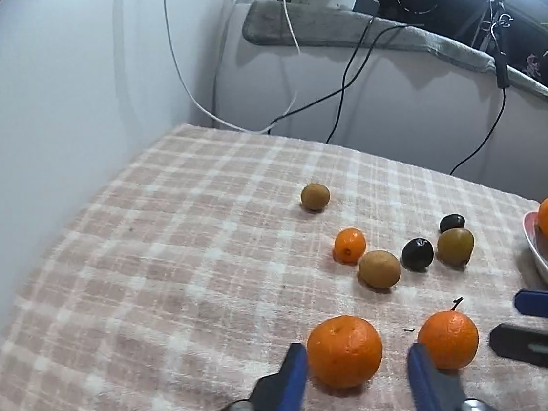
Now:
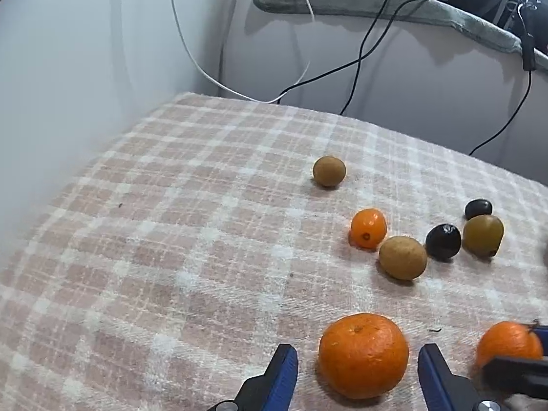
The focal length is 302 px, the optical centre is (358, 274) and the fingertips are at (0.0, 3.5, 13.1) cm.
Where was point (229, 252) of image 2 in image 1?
[231, 269]
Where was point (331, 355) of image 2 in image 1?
[317, 352]
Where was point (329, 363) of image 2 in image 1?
[315, 359]
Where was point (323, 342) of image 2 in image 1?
[309, 341]
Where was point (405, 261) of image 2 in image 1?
[380, 272]
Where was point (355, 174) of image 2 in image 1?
[338, 198]
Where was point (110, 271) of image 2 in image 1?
[127, 285]
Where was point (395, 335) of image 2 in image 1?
[369, 333]
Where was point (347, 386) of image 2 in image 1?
[331, 377]
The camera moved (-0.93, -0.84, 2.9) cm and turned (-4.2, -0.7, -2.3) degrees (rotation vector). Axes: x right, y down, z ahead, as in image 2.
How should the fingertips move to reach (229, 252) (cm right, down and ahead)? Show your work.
Match in image 1: (231, 269)
Lens distortion: small
With the camera's turn undone = (231, 269) rotated by (4.2, 0.7, 2.3) degrees = (236, 242)
Shift in y = 242 - 252 = -10 px
Pixels from centre = 242 - 274 = -32 px
Depth = (focal length × move down - pixels from centre × move ahead) / shift = (302 × (-0.84) - (-32) × 2.9) / (-10) = (-253.68 - (-92.8)) / (-10) = -160.88 / (-10) = 16.1 cm
Right of the camera ≈ -7.3 cm
Down from the camera ≈ -1.3 cm
From the fingertips = (right, down, depth) - fingertips = (-7.3, -1.3, 16.1) - (0.0, 3.5, 13.1) = (-7.3, -4.8, 3.0) cm
Would the fingertips close on that exact spot? no
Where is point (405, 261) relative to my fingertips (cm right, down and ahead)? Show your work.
Match in image 1: (380, 272)
Lens distortion: small
With the camera's turn undone = (380, 272) rotated by (4.2, 0.7, 2.3) degrees = (384, 251)
Shift in x = 384 - 405 = -21 px
Pixels from centre = 384 - 358 = 26 px
Depth = (focal length × move right - pixels from centre × move ahead) / shift = (302 × (-0.93) - 26 × 2.9) / (-21) = (-280.86 - 75.4) / (-21) = -356.26 / (-21) = 17.0 cm
Right of the camera = (x - centre x) × depth / focal length = (405 - 358) × 17.0 / 302 = 2.6 cm
Down from the camera = (y - centre y) × depth / focal length = (261 - 274) × 17.0 / 302 = -0.7 cm
From the fingertips = (right, down, depth) - fingertips = (2.6, -0.7, 17.0) - (0.0, 3.5, 13.1) = (2.6, -4.2, 3.9) cm
Would the fingertips close on that exact spot? no
